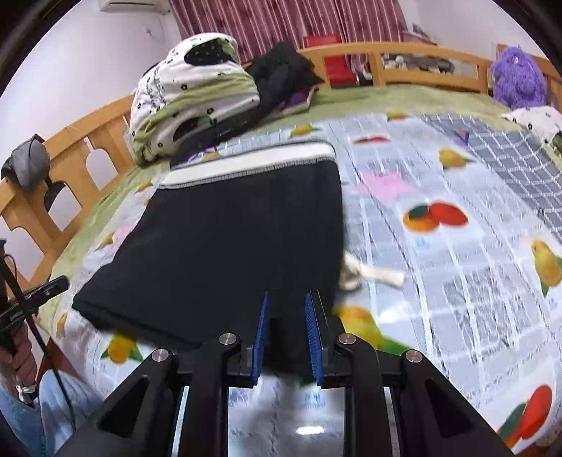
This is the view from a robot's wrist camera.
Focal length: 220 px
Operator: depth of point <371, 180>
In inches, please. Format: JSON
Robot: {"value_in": 11.5}
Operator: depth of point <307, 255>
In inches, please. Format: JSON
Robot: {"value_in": 6.6}
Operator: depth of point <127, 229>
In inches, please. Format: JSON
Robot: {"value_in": 16.1}
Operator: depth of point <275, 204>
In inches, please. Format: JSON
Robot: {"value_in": 8.4}
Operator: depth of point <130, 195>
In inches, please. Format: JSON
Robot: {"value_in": 23.1}
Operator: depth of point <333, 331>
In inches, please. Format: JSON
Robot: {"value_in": 3.3}
